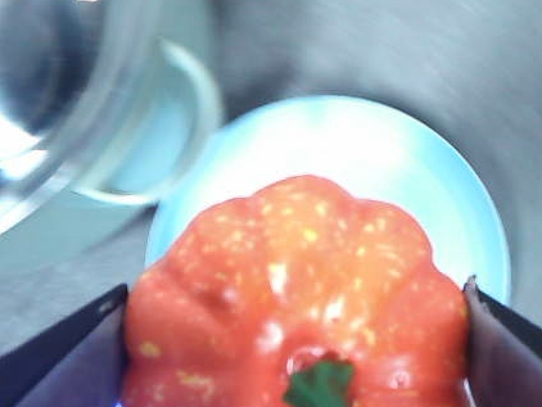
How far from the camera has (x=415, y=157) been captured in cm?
33.4

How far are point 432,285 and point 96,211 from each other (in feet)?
0.597

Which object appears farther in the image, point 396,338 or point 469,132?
point 469,132

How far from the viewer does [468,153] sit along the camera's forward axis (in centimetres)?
34.1

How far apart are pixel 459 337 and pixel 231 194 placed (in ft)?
0.788

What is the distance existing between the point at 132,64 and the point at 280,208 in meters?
0.121

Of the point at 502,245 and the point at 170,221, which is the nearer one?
the point at 502,245

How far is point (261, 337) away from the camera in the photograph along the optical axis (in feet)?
0.385

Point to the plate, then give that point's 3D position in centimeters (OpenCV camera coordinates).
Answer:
(441, 184), at (9.9, -1.1, 33.4)

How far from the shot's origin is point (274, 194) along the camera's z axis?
0.425ft

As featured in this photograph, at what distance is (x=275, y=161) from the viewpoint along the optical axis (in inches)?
13.62

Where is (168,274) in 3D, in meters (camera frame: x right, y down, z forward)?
(-0.022, 0.015, 0.124)

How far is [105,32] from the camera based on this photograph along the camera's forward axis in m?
0.234

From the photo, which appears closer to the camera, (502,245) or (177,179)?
(177,179)

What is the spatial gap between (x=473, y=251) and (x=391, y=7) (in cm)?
15.5

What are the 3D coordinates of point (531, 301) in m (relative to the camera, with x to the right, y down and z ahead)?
(0.153, 0.057, 0.336)

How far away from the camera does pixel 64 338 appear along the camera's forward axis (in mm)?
105

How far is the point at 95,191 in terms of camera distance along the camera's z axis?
0.233 meters

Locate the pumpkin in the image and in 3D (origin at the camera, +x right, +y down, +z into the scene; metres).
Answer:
(299, 325), at (0.006, 0.025, 0.118)
